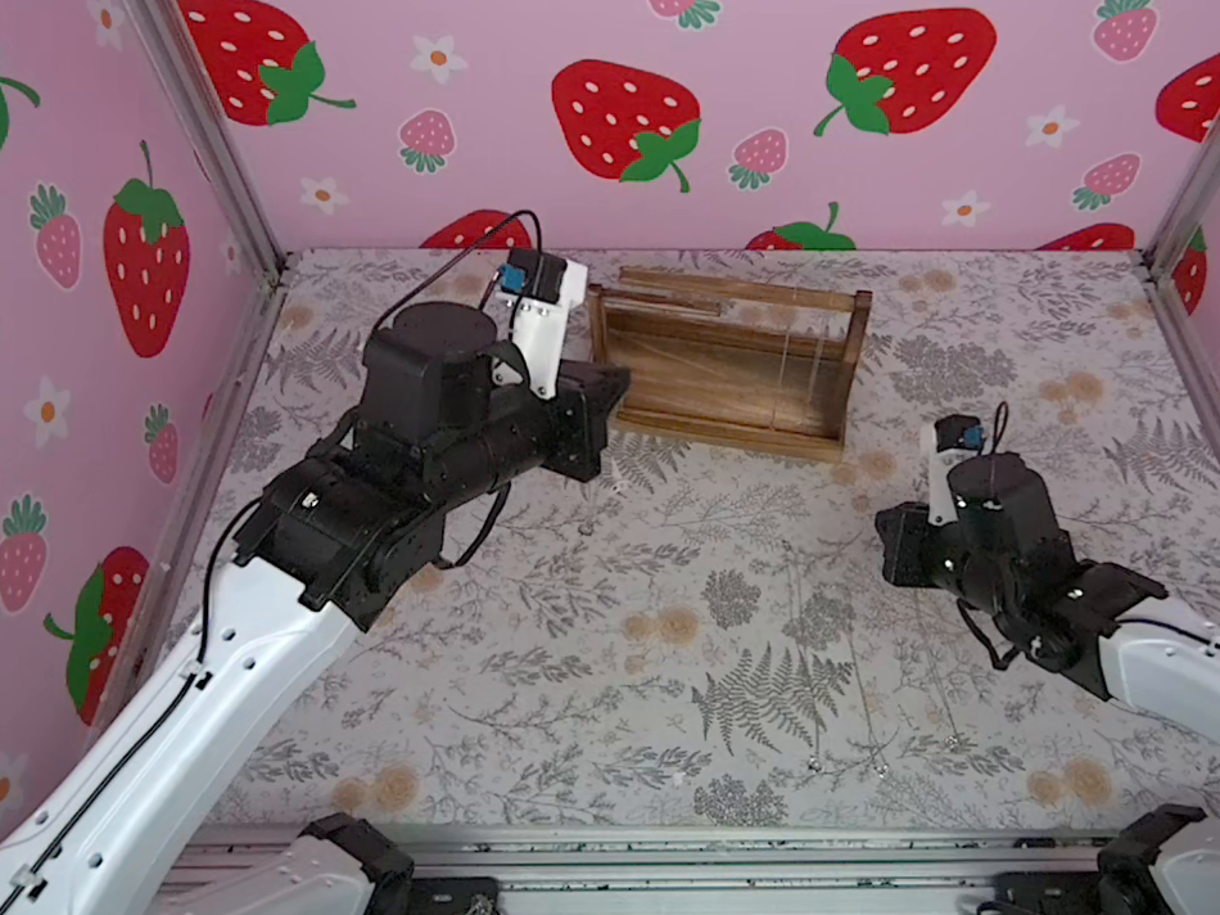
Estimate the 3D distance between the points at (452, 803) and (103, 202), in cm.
66.4
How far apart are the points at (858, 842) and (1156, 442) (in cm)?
56.1
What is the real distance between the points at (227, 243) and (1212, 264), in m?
1.25
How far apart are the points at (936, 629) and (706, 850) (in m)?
0.30
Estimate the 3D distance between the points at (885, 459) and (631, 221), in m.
0.45
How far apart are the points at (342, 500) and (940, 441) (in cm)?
50.7
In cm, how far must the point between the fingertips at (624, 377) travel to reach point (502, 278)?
15.3
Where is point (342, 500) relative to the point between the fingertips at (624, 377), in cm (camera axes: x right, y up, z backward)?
-13.7, -5.7, 21.2
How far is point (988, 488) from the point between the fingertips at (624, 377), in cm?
27.3
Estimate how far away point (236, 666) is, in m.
0.44
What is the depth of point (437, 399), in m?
0.51
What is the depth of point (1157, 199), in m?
1.21
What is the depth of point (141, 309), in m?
0.98
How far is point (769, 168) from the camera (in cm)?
118.2
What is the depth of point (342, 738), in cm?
85.6
